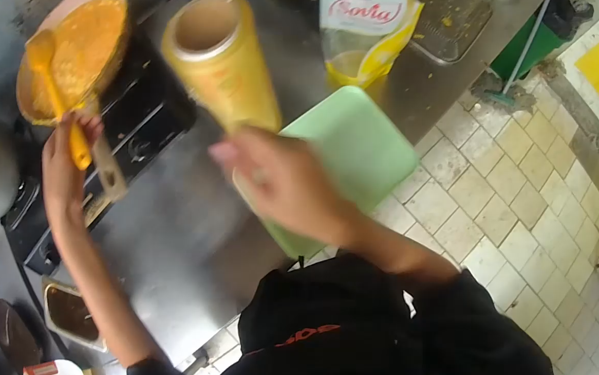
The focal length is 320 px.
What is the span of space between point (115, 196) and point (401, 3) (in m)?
0.477

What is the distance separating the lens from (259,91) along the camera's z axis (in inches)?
18.12

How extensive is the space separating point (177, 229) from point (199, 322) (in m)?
0.202

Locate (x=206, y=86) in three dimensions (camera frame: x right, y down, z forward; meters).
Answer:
(-0.117, -0.119, 0.364)

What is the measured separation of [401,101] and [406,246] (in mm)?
398

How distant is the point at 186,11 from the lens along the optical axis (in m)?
0.314

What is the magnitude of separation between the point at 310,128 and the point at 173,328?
20.13 inches

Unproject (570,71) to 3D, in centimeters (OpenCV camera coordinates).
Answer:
(180.6, -71.7, 142.8)

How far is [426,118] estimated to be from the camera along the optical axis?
59.8 centimetres

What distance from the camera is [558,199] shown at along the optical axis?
1.328 m

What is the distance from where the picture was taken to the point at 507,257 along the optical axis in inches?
53.05

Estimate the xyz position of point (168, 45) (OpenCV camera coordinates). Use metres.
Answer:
(-0.157, -0.155, 0.318)

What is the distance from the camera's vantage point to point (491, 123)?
1.403 metres

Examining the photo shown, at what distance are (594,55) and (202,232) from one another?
199.4cm

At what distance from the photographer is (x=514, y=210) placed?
1.347 m

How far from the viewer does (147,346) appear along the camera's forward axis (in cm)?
33.4

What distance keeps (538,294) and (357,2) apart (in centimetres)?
170.9

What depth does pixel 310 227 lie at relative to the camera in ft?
0.855
